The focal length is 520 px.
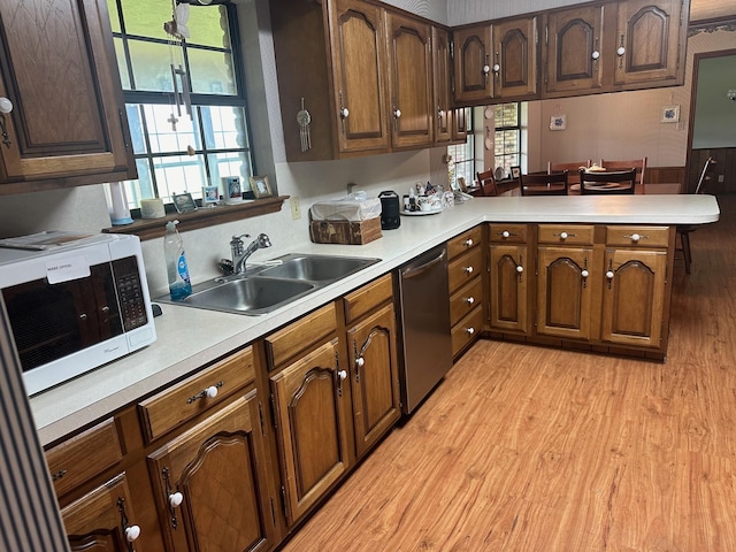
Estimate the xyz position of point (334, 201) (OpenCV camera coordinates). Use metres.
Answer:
(-0.18, -0.38, 2.68)

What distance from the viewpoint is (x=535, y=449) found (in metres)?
2.28

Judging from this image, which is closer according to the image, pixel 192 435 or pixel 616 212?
pixel 192 435

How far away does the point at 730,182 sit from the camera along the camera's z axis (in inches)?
355

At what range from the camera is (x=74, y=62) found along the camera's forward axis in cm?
128

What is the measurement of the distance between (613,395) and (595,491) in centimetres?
83

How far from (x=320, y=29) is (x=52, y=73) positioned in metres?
1.34

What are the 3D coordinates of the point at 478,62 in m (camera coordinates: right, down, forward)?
(0.74, -1.42, 3.44)

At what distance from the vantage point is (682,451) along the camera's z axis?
218 cm

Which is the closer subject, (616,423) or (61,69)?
(61,69)

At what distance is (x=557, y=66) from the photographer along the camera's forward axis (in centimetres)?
322

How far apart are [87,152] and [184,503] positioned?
0.94m

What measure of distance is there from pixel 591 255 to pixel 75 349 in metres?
2.64

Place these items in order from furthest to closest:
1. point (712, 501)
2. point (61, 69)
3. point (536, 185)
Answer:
1. point (536, 185)
2. point (712, 501)
3. point (61, 69)

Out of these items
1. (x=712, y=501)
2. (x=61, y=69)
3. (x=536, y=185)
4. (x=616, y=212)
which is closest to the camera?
(x=61, y=69)

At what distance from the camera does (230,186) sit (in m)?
2.32

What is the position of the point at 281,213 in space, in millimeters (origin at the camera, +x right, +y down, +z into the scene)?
(-425, -307, 2537)

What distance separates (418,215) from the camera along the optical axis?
3.31 m

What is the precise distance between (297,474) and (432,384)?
110 cm

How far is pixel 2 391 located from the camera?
0.37m

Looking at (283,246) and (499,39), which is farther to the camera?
(499,39)

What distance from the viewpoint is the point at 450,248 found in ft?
9.24

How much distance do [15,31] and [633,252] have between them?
2.83m
